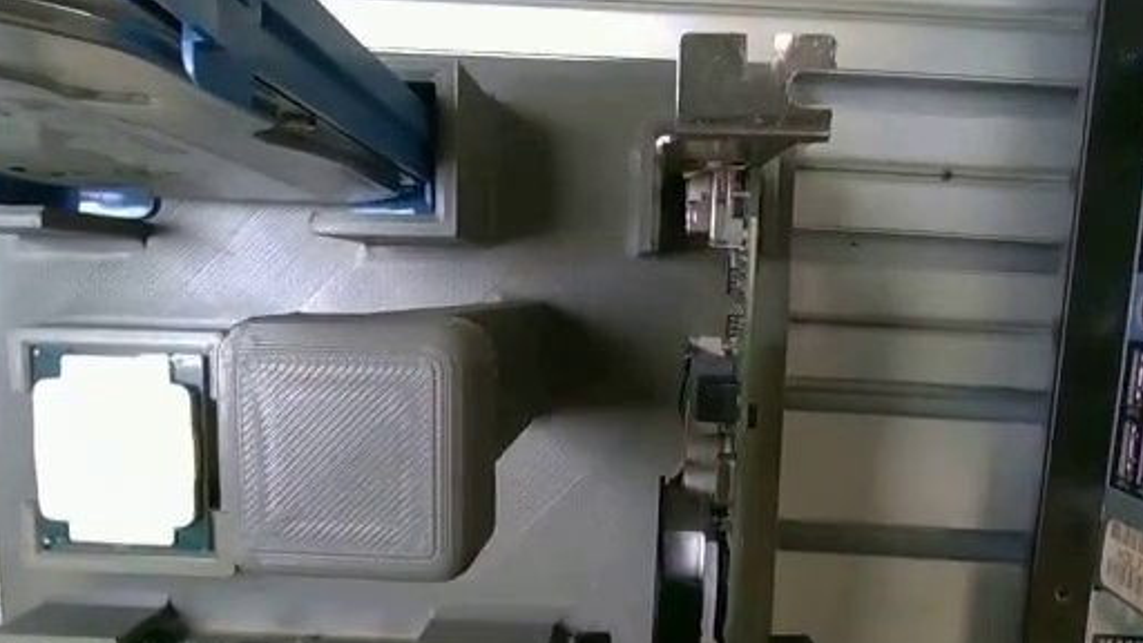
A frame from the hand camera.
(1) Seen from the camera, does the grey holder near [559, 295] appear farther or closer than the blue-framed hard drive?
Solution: farther
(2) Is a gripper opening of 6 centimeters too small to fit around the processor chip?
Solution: no
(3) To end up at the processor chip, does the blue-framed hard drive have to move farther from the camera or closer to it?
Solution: farther
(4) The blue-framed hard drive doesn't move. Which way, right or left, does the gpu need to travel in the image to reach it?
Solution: left
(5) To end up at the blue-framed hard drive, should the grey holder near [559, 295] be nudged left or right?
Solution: left
